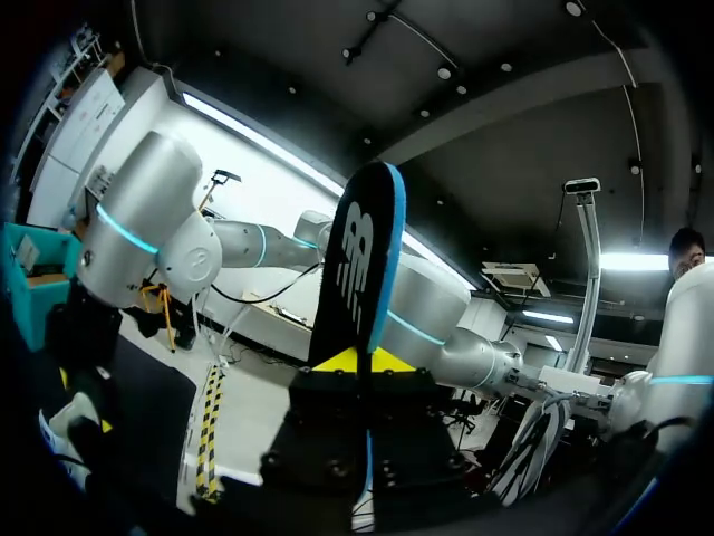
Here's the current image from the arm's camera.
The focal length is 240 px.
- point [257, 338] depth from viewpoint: 2.82 m
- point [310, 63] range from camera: 1.96 m
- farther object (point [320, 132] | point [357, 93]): Point [320, 132]
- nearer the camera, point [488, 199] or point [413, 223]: Point [488, 199]
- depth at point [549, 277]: 2.98 m
